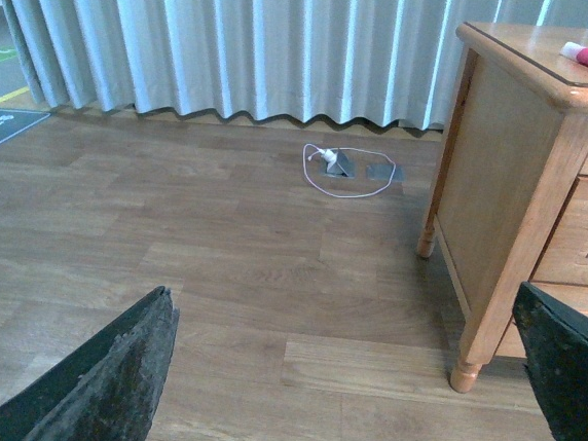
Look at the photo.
In camera coordinates, the surface at (519, 261) has a depth of 499 mm.
Measured from the camera, the farther of the surface at (129, 196) and the surface at (407, 93) is the surface at (407, 93).
The depth at the surface at (41, 383) is 67 mm.
